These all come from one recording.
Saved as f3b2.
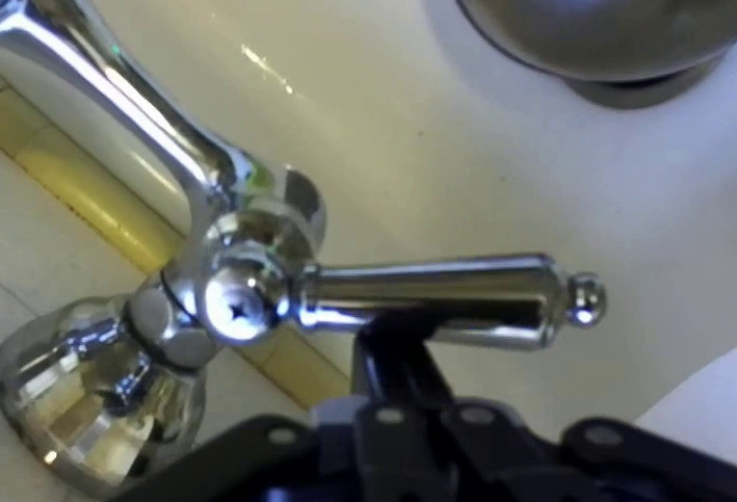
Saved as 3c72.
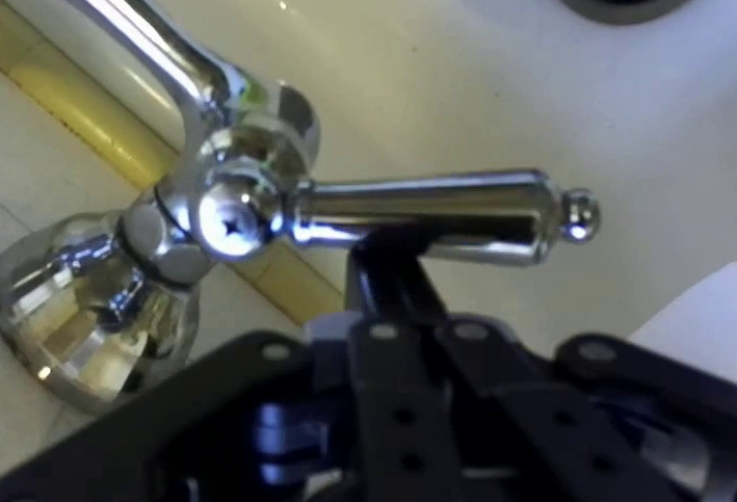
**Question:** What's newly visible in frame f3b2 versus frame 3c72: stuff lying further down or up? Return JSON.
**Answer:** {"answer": "up"}

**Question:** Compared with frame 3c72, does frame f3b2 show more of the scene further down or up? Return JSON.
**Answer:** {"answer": "up"}

